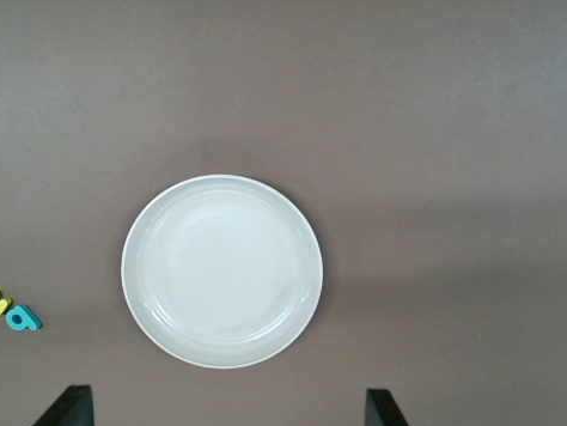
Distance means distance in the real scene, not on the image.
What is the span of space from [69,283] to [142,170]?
0.473ft

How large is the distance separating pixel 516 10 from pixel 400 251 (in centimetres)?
25.4

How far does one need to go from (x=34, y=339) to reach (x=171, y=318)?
0.509ft

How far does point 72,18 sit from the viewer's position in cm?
43.8

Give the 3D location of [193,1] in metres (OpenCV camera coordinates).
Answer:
(-0.086, -0.199, 0.440)

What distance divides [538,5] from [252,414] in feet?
1.65

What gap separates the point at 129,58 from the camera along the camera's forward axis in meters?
0.45

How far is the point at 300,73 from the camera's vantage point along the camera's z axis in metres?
0.45

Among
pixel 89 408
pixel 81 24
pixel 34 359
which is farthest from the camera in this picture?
pixel 34 359

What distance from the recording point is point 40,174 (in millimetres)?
458

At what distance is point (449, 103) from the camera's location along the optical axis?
0.46 m

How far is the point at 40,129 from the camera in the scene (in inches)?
17.78

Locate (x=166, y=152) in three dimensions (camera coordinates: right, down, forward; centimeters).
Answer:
(-11.6, -6.0, 45.9)

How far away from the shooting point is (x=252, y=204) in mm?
464

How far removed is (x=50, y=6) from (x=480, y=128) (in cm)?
43.1

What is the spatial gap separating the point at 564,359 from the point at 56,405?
21.05 inches

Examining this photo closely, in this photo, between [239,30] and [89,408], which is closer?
[89,408]

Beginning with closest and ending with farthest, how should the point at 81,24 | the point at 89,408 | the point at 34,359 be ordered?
the point at 89,408 < the point at 81,24 < the point at 34,359

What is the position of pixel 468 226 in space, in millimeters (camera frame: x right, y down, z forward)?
(188, 14, 479)

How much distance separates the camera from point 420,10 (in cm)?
44.8

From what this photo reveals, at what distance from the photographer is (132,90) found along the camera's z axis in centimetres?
44.9

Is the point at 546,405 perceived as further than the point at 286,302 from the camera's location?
Yes

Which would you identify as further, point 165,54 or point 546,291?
point 546,291
